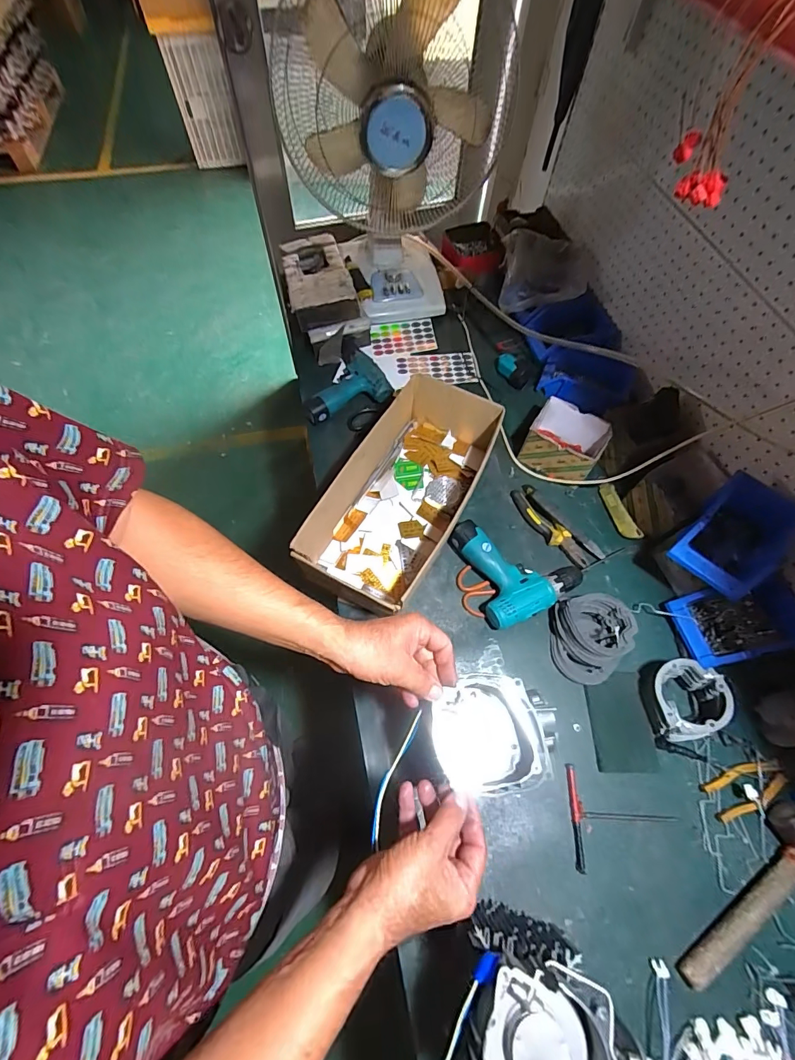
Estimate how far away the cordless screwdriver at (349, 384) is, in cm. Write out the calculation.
Opposite edges: (359, 348), (313, 424)
Physical size across the line of sight ≈ 19.9 cm
Size in the image = √((359 − 313)² + (424 − 348)²) = 89 px
Focal length ≈ 420 px
Depth = focal length × physical size ÷ size in the image = 420 × 19.9 ÷ 89 = 93.9 cm
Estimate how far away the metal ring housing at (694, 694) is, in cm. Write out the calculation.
Opposite edges: (684, 658), (684, 743)
Physical size across the line of sight ≈ 12.9 cm
Size in the image = 743 − 658 = 85 px
Depth = focal length × physical size ÷ size in the image = 420 × 12.9 ÷ 85 = 63.7 cm
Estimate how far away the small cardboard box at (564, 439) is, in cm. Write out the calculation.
Opposite edges: (529, 427), (599, 459)
Physical size across the line of sight ≈ 15.4 cm
Size in the image = √((599 − 529)² + (459 − 427)²) = 77 px
Depth = focal length × physical size ÷ size in the image = 420 × 15.4 ÷ 77 = 84.0 cm
